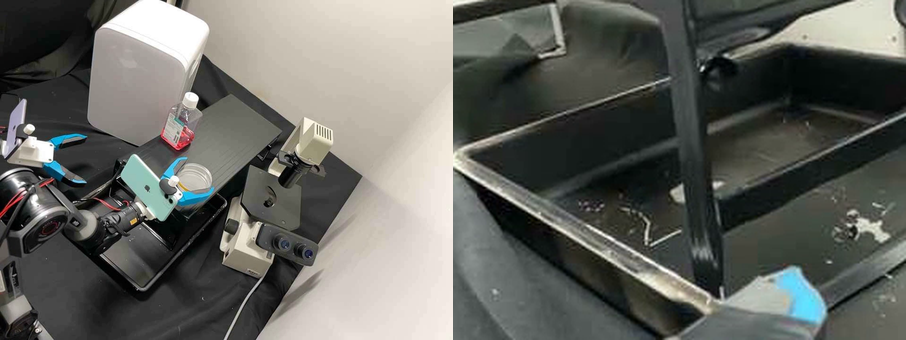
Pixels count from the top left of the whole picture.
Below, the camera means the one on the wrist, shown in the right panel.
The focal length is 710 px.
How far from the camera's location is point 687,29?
0.218 meters

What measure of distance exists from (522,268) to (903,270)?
0.572 ft

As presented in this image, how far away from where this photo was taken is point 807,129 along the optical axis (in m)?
0.494

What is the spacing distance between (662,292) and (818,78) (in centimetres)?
30.6

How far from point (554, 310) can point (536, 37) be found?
56.5 centimetres

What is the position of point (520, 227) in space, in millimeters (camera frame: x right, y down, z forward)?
(-80, 29, 364)

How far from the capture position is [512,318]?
0.939 ft

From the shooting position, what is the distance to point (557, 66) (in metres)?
0.734

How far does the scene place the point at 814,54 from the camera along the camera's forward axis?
0.522 m

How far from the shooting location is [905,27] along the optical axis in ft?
1.705

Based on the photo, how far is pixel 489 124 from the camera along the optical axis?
56.5cm

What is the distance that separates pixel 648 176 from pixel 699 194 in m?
0.211

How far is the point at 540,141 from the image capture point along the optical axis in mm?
430

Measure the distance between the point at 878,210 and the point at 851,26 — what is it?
244 millimetres

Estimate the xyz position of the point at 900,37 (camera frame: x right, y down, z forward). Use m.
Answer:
(0.168, -0.100, 0.548)

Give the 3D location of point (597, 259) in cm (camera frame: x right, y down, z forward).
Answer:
(-3.5, 3.8, 29.9)

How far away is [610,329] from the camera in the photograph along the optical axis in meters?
0.306
